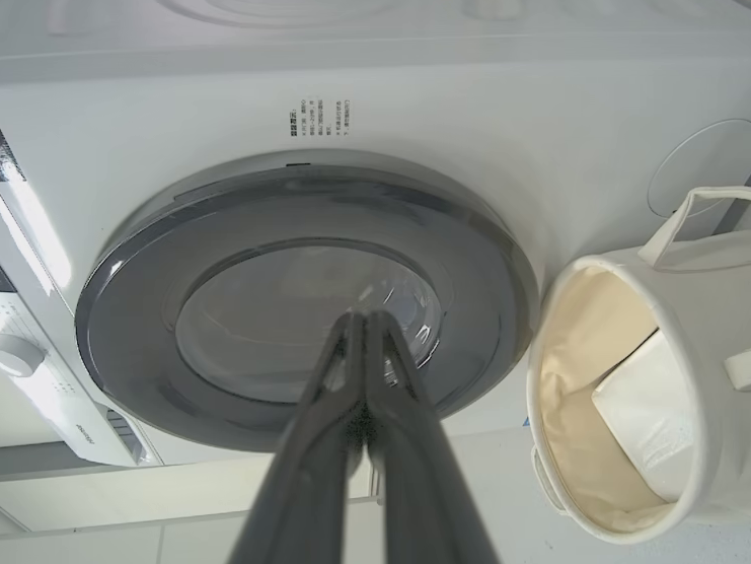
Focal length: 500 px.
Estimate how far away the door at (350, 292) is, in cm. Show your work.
Real size ≈ 43.8 cm
Edges: (80, 349), (524, 256)
Size in pixels = √((524 - 80)² + (349 - 256)²) = 454 px
Depth = focal length · real size / size in pixels = 500 · 43.8 / 454 = 48.2 cm
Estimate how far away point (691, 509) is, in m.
0.365
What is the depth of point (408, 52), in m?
0.389
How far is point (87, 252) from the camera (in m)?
0.451
